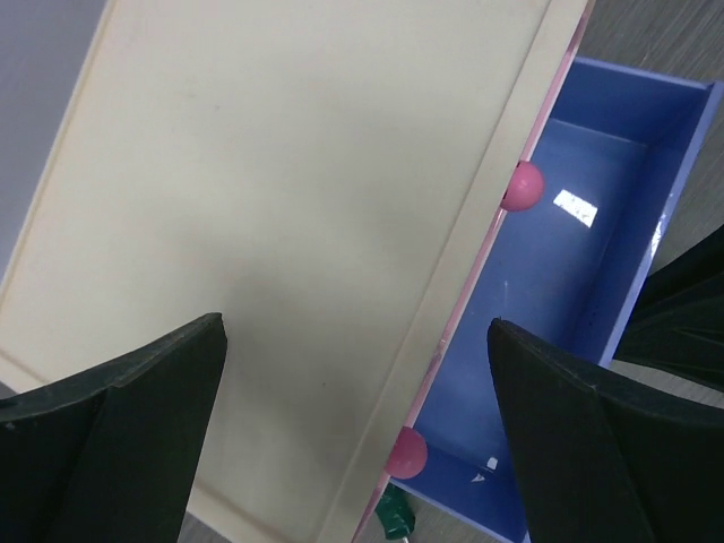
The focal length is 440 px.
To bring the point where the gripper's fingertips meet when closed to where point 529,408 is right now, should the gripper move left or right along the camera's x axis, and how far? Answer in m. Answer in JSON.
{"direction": "right", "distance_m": 0.045}

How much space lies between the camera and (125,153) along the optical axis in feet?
0.541

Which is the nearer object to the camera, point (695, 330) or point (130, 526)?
point (130, 526)

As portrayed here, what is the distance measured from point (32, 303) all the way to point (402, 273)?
15.0 centimetres

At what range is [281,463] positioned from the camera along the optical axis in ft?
0.460

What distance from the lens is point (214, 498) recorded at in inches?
5.77

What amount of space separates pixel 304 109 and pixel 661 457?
0.130 meters

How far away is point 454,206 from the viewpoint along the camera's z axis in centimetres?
12.8

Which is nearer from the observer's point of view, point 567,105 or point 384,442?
point 384,442

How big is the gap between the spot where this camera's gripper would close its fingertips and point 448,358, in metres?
0.149

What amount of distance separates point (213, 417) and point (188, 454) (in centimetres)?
3.2

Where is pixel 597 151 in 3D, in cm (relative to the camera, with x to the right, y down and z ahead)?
(14.1, -7.4, 26.4)

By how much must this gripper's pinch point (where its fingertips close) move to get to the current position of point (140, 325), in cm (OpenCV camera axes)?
(-7.7, 0.2, 0.9)

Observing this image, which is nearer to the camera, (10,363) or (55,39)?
(10,363)

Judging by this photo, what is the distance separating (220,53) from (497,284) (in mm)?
199

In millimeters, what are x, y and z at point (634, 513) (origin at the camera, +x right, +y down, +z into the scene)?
(44, 39, 71)

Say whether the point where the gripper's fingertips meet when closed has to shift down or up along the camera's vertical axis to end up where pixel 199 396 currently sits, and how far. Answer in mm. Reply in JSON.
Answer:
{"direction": "down", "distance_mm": 18}

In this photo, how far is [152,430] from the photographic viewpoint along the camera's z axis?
9.6 centimetres

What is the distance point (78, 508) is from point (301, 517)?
8.0 centimetres

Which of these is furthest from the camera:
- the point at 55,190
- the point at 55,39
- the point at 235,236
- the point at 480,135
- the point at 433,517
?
the point at 55,39

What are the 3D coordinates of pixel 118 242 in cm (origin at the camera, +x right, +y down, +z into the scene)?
(-9.1, -1.1, 16.3)

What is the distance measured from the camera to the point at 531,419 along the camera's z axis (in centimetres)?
11.1

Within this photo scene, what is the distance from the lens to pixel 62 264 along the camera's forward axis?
0.171 metres

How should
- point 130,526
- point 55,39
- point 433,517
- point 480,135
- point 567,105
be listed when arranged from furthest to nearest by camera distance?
point 55,39, point 433,517, point 567,105, point 480,135, point 130,526

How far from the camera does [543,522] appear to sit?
10.4cm

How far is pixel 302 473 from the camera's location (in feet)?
0.452

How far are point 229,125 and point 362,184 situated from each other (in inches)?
2.14
